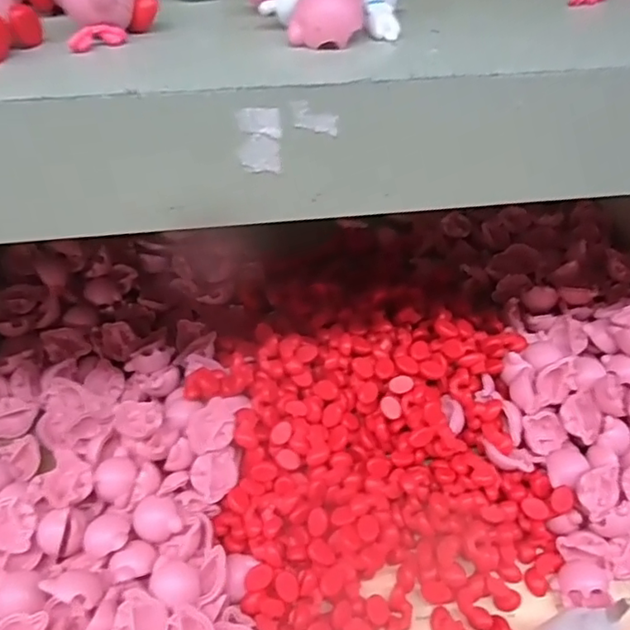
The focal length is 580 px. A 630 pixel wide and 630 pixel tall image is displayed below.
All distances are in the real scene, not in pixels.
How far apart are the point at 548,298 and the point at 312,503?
0.240 meters

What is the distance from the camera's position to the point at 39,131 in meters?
0.221

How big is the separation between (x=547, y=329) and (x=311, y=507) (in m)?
0.223

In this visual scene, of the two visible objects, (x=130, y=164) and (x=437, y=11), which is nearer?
(x=130, y=164)

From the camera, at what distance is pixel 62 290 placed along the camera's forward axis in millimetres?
470

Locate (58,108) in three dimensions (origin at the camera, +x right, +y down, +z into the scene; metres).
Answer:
(-0.093, -0.074, 0.215)

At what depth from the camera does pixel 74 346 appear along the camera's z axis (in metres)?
0.455

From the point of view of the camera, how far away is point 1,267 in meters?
0.474

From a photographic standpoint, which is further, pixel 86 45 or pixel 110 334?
pixel 110 334

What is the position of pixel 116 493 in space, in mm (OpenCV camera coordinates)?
(-123, 111, 358)

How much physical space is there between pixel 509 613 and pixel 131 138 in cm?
33.6

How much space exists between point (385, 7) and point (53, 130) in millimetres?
147

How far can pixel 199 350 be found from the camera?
429 mm

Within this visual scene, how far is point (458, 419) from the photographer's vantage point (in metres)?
0.389

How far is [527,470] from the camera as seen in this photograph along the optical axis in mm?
372

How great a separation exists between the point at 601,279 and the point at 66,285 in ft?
1.438

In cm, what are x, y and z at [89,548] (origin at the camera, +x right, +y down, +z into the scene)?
(-13.1, 13.7, 33.4)

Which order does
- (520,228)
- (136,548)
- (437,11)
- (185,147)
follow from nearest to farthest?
(185,147) → (437,11) → (136,548) → (520,228)

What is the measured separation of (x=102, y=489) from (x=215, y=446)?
7.4cm

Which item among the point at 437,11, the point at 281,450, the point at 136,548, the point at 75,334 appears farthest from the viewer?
the point at 75,334

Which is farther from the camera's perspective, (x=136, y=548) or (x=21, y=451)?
(x=21, y=451)

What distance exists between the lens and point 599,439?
37.3cm

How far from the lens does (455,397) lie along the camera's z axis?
1.301 ft
